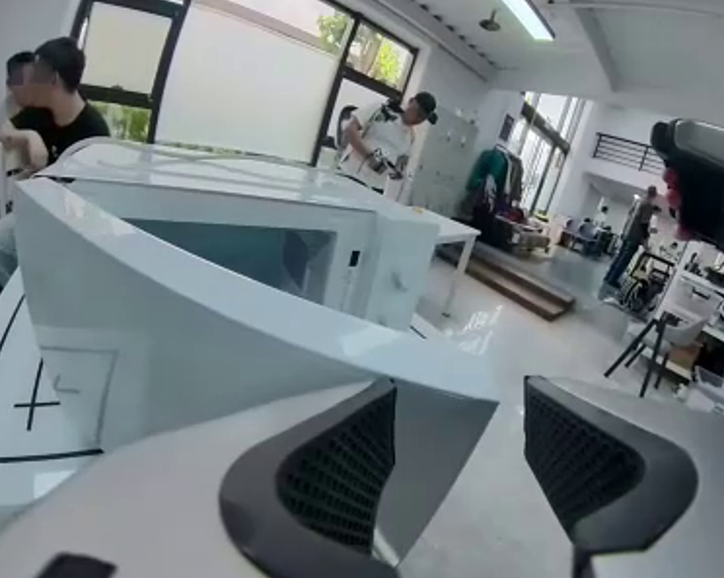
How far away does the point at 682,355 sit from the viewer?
1.659 meters

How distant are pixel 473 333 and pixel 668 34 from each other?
3.123 metres

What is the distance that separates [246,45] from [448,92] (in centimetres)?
258.8

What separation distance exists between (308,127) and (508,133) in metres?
3.359

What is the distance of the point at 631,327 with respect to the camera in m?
1.741

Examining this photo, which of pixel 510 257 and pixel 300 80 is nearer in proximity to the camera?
pixel 300 80

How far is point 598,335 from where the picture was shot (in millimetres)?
2432

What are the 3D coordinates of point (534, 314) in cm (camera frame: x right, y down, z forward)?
(176.6, 32.4, 274.2)

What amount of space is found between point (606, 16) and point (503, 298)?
9.915 feet

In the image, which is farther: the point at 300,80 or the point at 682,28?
the point at 300,80

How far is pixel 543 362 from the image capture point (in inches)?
79.67

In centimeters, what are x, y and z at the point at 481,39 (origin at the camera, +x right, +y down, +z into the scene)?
(130.5, -313.1, 265.6)

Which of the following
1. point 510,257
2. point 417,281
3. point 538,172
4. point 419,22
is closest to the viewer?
point 417,281

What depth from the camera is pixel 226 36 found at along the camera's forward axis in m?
2.254

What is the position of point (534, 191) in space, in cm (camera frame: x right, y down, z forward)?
(325.7, -184.7, 475.9)

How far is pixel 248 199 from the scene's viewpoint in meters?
0.299

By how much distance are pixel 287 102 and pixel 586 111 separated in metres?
5.342

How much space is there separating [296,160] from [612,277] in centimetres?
474.3

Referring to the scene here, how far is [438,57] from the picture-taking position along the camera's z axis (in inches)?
117.47

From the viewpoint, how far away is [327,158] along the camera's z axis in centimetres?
343.3

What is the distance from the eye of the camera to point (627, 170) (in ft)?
12.531

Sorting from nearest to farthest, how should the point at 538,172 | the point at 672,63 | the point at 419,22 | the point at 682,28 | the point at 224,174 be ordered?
the point at 224,174, the point at 682,28, the point at 672,63, the point at 419,22, the point at 538,172

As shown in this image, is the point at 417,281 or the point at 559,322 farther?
the point at 559,322
